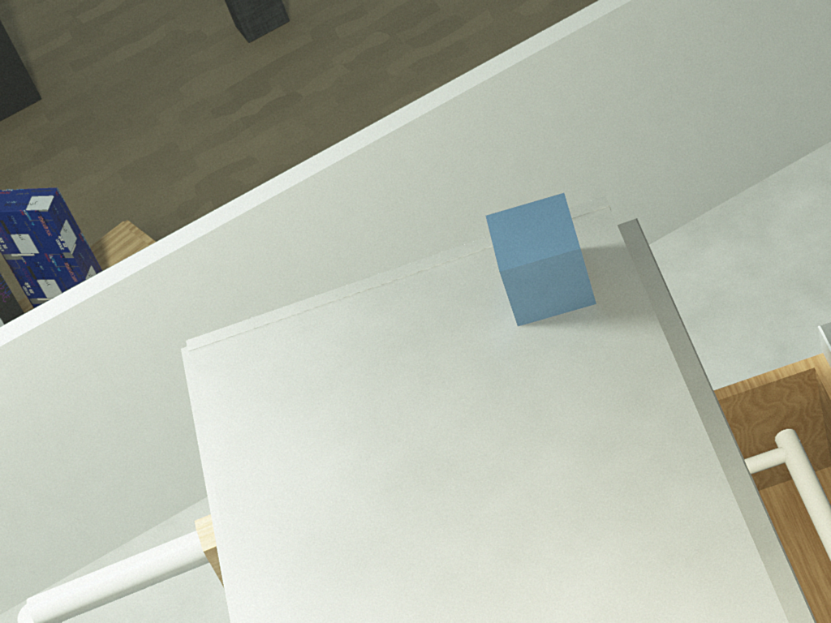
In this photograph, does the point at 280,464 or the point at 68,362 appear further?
the point at 68,362

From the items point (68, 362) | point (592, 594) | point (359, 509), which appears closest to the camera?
point (592, 594)

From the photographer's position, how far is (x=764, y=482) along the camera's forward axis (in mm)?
1179

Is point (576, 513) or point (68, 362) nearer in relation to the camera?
point (576, 513)

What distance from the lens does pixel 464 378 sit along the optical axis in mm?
963

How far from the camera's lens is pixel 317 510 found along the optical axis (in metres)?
0.932

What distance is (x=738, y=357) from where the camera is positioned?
5.798 feet

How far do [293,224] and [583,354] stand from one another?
74.5 cm

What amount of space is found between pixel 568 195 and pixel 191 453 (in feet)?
1.350

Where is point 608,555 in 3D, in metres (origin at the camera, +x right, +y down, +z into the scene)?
(0.085, 0.107, 0.872)

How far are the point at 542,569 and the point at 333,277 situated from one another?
87.2 cm

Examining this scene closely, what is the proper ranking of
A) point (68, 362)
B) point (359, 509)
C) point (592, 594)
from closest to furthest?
point (592, 594)
point (359, 509)
point (68, 362)

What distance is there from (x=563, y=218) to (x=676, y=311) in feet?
0.237

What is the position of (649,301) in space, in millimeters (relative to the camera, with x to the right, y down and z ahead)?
(114, -5, 966)

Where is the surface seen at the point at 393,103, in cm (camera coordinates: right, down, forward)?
(-3.8, -37.1, 354.0)

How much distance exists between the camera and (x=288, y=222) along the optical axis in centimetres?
166.7

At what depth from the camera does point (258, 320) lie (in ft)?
3.365

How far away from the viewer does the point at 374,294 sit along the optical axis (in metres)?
1.017

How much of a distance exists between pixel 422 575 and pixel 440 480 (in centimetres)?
5.3

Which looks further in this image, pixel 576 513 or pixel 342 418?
pixel 342 418

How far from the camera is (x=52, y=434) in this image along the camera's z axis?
1.688 meters

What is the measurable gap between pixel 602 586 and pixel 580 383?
0.117 m

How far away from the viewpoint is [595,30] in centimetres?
169.4
